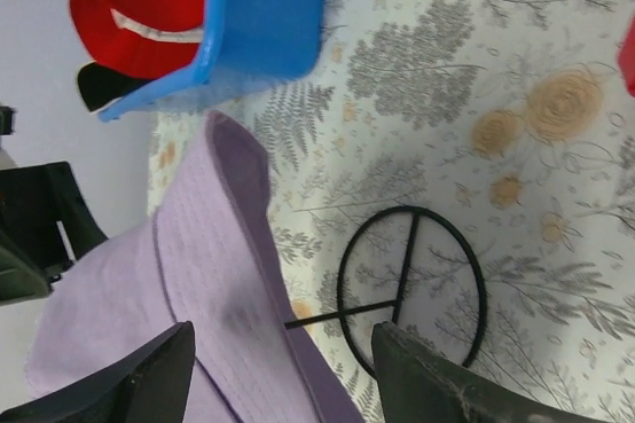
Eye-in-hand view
(1) How far does the blue bin near (260,45) sit from the gripper fingertips?
A) 30.4 centimetres B) 17.8 centimetres
Solution: A)
(2) How far does the red cloth near (629,48) sit from the gripper fingertips?
A) 19.5 centimetres B) 11.8 centimetres
Solution: A)
(3) How far does the lavender hat near (273,418) sit from the gripper fingertips?
A) 3.0 centimetres B) 4.4 centimetres
Solution: B)
